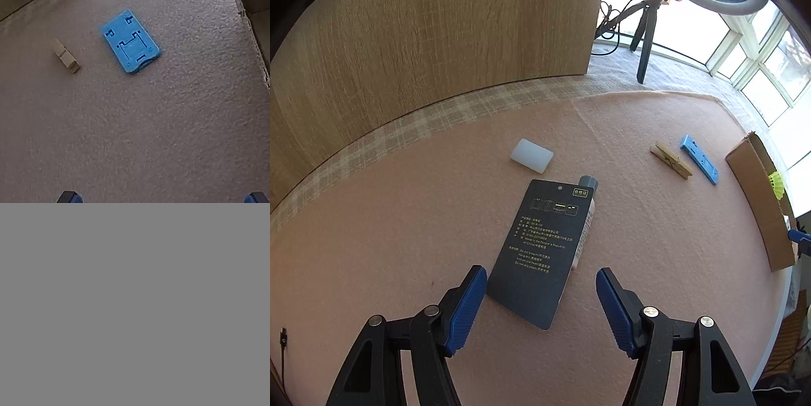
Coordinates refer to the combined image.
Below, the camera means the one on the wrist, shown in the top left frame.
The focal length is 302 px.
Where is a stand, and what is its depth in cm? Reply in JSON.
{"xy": [129, 41], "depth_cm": 27.9}
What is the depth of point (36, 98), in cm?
30.7
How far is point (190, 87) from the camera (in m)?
0.24
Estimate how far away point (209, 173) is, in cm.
20.3
